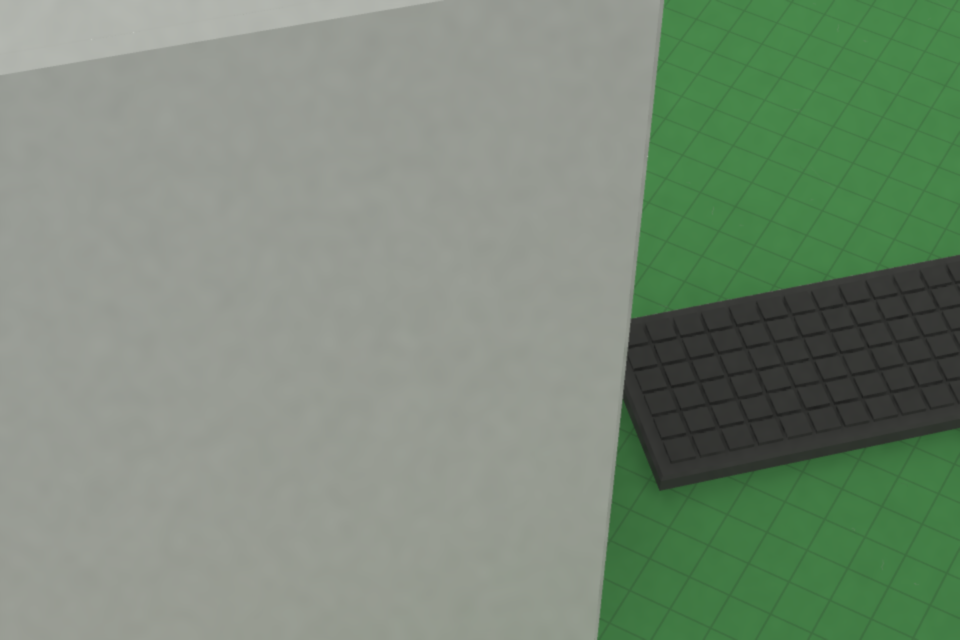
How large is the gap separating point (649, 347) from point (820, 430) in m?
0.12

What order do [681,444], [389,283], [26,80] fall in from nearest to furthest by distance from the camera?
1. [26,80]
2. [389,283]
3. [681,444]

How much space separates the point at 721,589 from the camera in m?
1.39

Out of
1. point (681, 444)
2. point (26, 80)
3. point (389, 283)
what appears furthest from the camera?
point (681, 444)

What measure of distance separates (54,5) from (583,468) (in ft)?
1.12

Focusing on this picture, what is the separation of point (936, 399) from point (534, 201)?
25.66 inches

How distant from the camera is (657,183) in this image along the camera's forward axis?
5.267 feet

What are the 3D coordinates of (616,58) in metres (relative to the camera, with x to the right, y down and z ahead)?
(0.049, -0.093, 0.830)

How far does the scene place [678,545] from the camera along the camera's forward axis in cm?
140.5

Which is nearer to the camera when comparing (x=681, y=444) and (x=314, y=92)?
(x=314, y=92)

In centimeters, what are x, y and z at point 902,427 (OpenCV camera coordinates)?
(26.3, 6.7, 145.2)

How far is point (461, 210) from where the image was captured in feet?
2.85

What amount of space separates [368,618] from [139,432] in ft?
0.61

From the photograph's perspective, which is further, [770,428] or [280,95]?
[770,428]

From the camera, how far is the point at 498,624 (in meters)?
1.09

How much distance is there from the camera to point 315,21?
779 millimetres

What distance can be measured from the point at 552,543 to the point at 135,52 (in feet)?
1.21

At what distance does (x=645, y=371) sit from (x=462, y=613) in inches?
16.91

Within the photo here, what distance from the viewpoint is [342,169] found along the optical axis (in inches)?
32.83

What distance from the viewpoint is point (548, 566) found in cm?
106.1

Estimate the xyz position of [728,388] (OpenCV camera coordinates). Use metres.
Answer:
(0.156, 0.043, 1.465)

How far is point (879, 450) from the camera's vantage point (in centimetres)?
145.6
